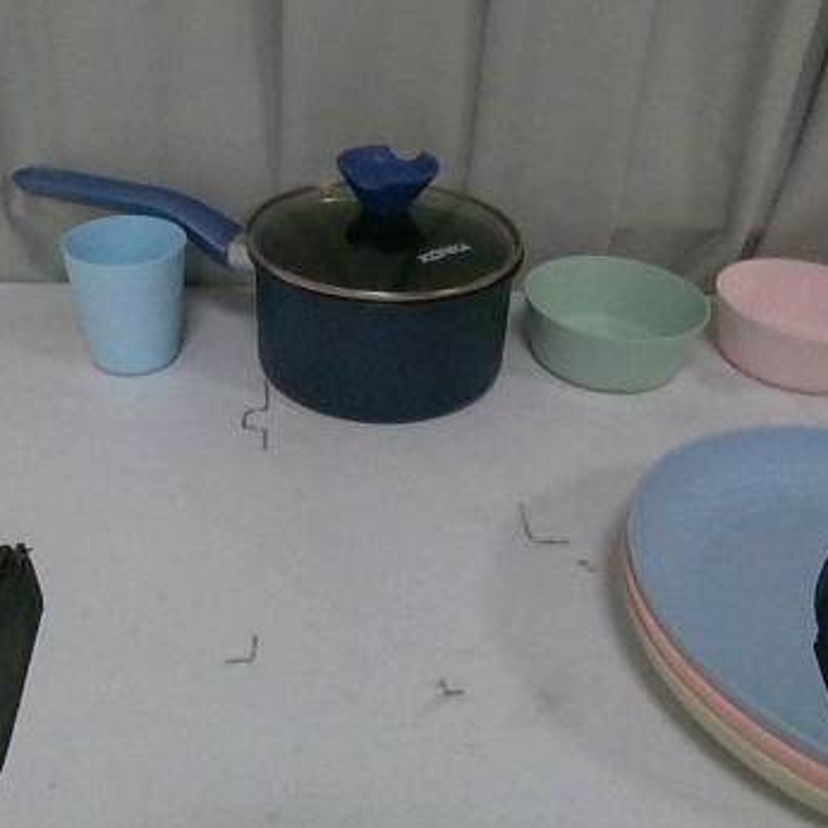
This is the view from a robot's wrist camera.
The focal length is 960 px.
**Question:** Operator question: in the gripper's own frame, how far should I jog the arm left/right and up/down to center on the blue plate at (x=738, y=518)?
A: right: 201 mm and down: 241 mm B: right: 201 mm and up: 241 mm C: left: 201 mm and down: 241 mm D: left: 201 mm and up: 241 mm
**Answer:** A: right: 201 mm and down: 241 mm

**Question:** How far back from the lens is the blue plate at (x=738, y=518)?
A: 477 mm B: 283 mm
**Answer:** A: 477 mm

